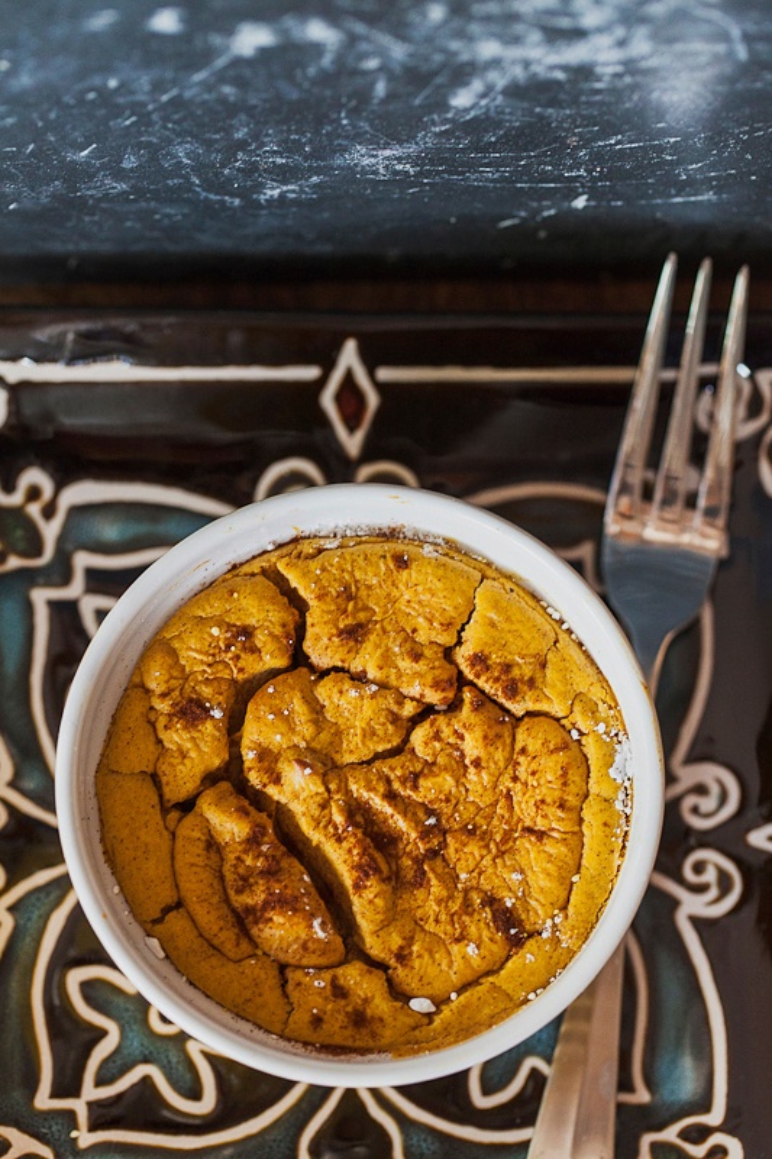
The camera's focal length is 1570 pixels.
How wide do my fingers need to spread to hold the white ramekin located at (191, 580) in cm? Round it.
The white ramekin located at (191, 580): about 9 cm.
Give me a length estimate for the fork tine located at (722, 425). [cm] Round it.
Looks like 5 cm.
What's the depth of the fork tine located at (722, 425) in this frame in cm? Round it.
That's 26 cm.
